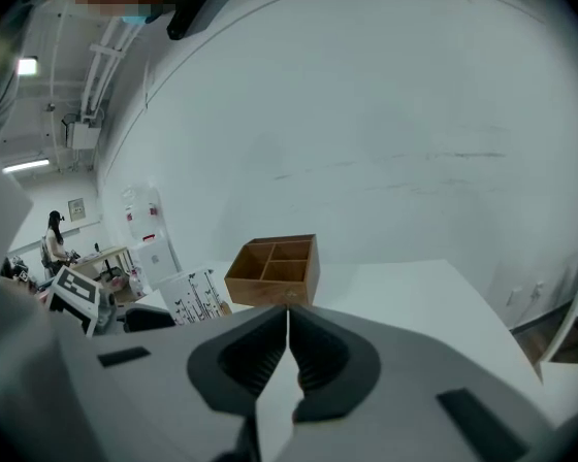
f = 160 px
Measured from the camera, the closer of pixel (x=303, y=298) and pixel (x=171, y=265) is pixel (x=303, y=298).
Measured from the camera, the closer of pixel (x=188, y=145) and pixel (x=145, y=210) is pixel (x=188, y=145).
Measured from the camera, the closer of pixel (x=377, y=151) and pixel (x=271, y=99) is pixel (x=377, y=151).
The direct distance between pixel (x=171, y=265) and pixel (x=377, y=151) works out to 162.5cm.
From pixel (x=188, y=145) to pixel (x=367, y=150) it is 102.4cm.
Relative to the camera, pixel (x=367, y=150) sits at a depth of 50.8cm.
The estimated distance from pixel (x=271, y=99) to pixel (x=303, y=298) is 78.4cm.
